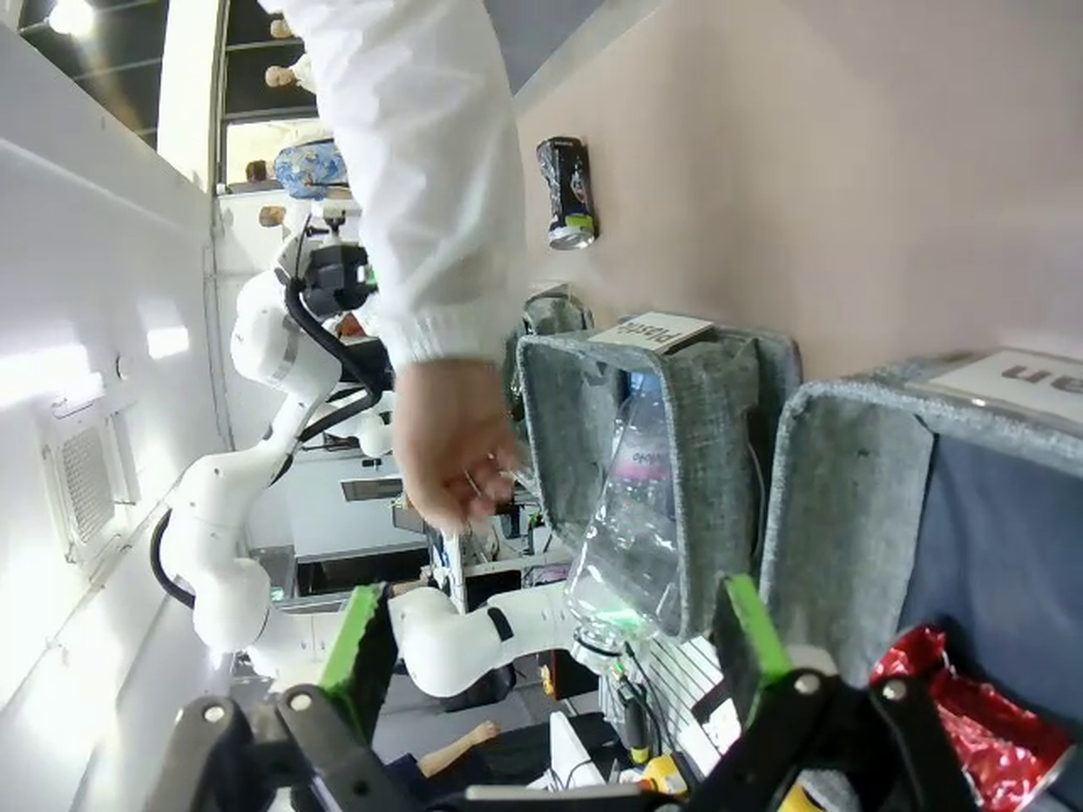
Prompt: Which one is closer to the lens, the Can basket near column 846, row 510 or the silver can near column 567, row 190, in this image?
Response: For the Can basket near column 846, row 510 versus the silver can near column 567, row 190, closer to the camera is the Can basket.

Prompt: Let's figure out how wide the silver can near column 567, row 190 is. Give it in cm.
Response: To fit around the silver can near column 567, row 190, the fingers should spread 4.8 centimetres.

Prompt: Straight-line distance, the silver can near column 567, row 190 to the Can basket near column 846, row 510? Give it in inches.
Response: The estimated distance from the Can basket near column 846, row 510 to the silver can near column 567, row 190 is 19.4 inches.

